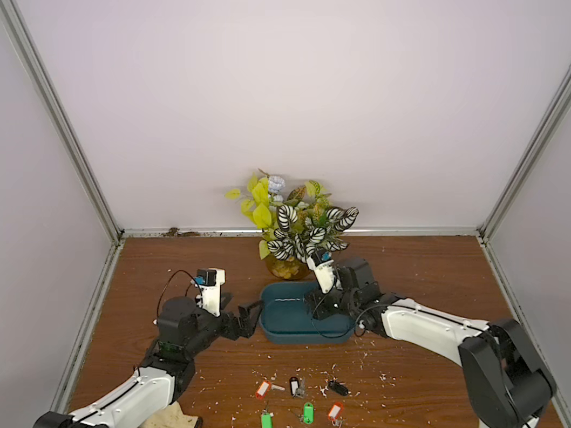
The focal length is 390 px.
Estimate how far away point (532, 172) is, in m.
1.057
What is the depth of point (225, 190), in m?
1.019
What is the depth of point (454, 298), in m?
1.088
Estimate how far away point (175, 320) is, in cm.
65.4
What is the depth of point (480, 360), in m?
0.500
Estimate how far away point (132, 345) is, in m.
1.004
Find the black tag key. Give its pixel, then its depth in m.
(296, 390), 0.909 m
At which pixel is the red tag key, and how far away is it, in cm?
(334, 414), 87.3 cm
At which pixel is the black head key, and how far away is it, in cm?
(336, 387), 91.3 cm
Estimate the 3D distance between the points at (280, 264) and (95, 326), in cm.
52.6
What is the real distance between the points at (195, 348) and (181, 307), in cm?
9.4
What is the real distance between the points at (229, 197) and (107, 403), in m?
0.636
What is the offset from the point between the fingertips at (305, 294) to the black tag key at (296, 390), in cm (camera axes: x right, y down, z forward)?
-2.5, 22.1, -4.0
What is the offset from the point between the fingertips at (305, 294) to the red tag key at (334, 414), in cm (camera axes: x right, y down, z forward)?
6.0, 26.2, -7.7
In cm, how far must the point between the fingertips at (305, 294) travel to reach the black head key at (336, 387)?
22.8
